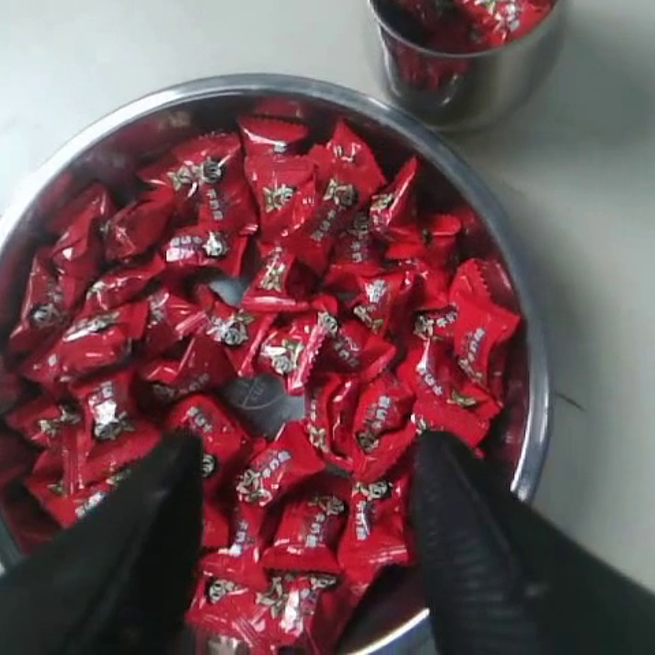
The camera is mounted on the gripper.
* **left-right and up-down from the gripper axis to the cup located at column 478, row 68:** right: 2.1 in; up: 2.6 in
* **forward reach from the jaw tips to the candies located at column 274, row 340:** 5.7 in
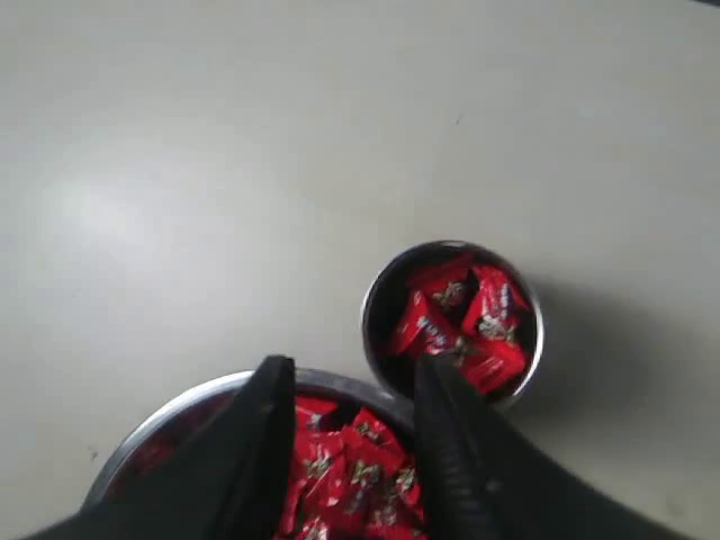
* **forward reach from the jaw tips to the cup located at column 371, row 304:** 3.5 in
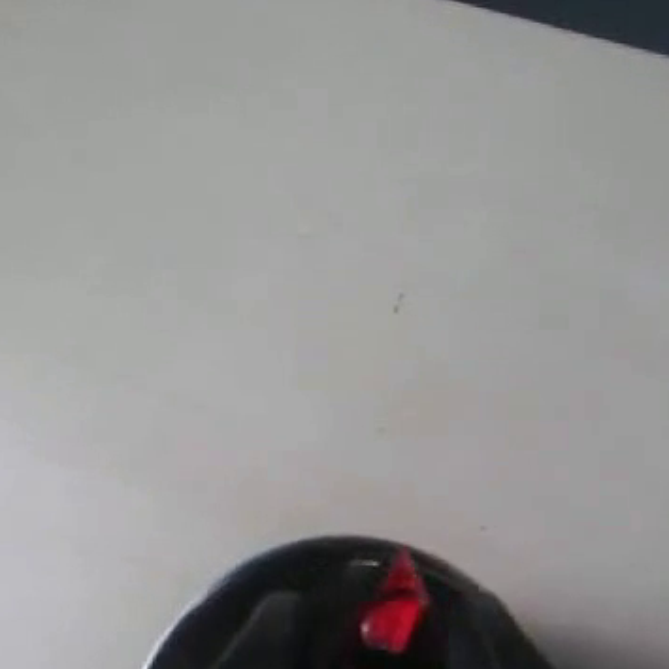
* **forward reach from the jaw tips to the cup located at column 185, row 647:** 0.7 in
